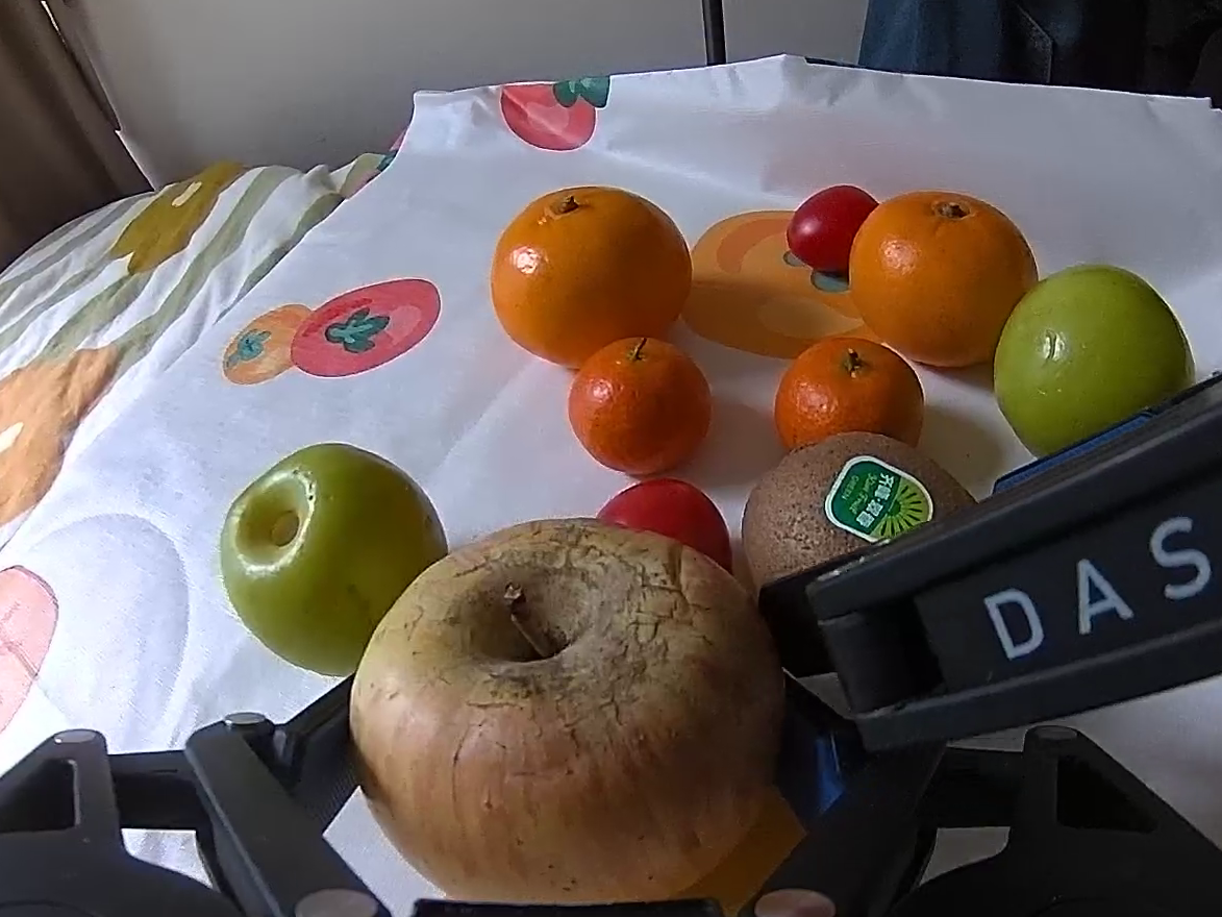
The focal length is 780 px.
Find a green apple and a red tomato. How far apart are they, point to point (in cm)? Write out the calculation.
Green apple: at (332, 533), depth ≈ 15.9 cm
Red tomato: at (674, 509), depth ≈ 17.1 cm
Offset across the image ≈ 7.3 cm
Depth offset = 17.1 - 15.9 = 1.2 cm
Straight-line distance = √(offset across the image² + depth offset²) = √(7.3² + 1.2²) = 7.4 cm
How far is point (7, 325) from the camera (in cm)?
81.5
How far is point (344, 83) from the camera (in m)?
0.924
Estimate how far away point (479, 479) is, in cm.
22.2
